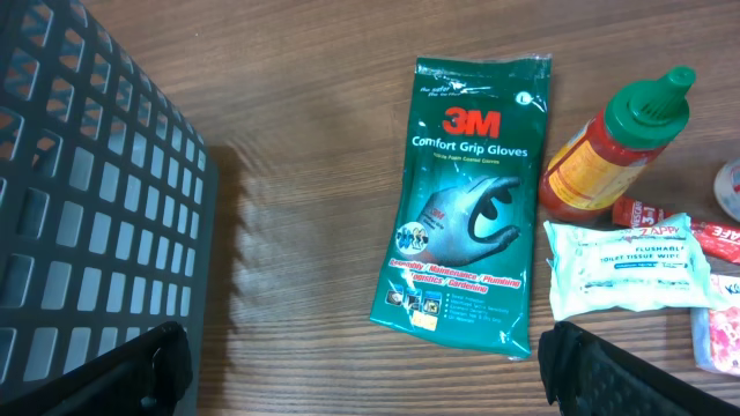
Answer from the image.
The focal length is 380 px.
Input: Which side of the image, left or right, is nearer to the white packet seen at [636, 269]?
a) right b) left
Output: a
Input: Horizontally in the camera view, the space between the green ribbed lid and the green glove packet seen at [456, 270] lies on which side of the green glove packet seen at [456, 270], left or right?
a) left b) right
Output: b
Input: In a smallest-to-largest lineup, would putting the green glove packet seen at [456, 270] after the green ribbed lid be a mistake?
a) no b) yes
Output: a
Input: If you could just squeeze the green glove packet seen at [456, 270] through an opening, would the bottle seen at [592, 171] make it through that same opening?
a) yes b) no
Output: a
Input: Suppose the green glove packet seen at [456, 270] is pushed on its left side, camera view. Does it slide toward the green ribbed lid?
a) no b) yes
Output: b
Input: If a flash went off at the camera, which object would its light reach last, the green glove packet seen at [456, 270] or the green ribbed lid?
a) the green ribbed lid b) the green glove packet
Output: b
